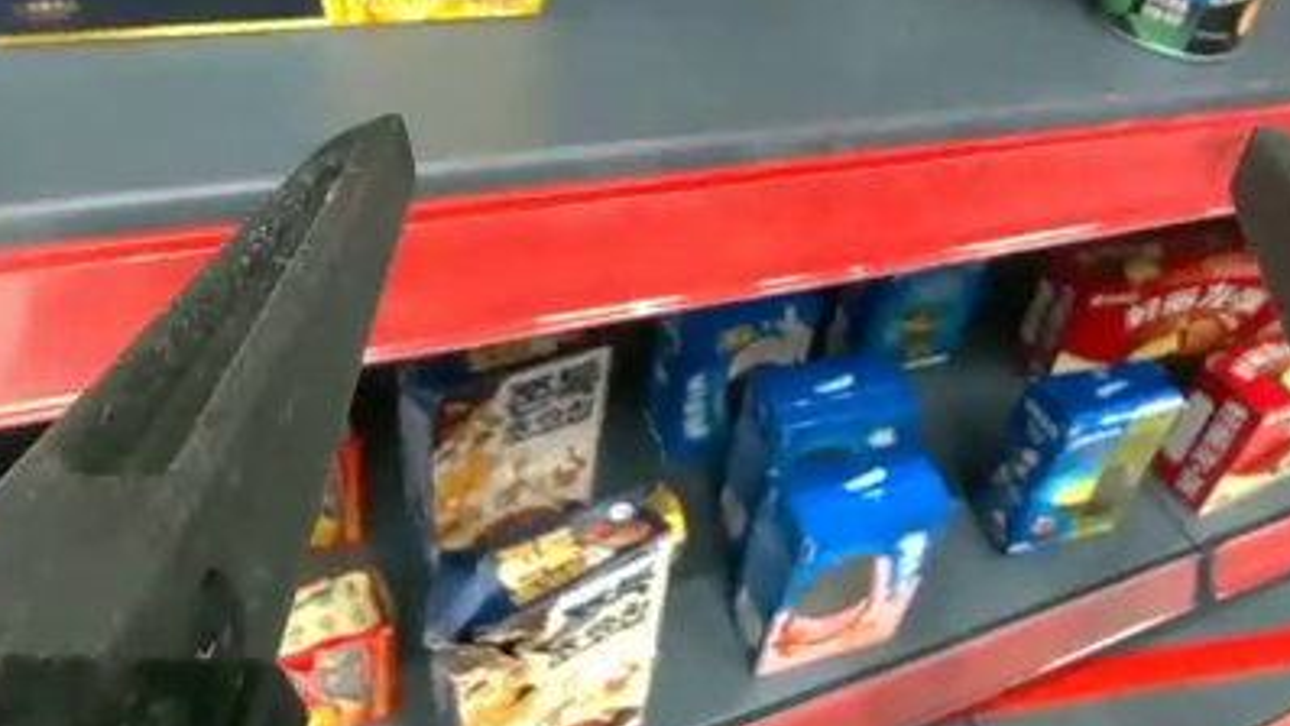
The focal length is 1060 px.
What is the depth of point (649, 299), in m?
0.29
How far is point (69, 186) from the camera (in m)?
0.23
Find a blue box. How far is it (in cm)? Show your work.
Position in the image: (1097, 416)
Endpoints: (1025, 548), (1120, 367)
Span in the image = √((1120 - 1025)² + (548 - 367)²) = 204 px
True span ≈ 13.7 cm
Distance from the camera = focal length · true span / span in the image = 1060 · 13.7 / 204 = 71.2 cm
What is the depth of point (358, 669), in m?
0.52
